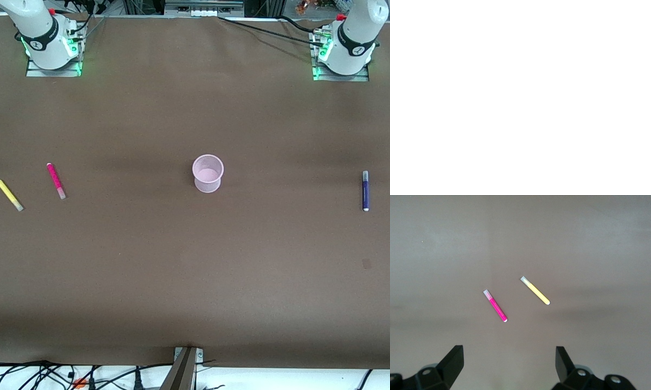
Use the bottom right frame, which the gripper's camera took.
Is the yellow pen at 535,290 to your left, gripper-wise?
no
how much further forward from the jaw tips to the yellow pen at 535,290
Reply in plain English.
The fingertips would draw even with the yellow pen at 535,290 after a forward move of 38.1 centimeters.
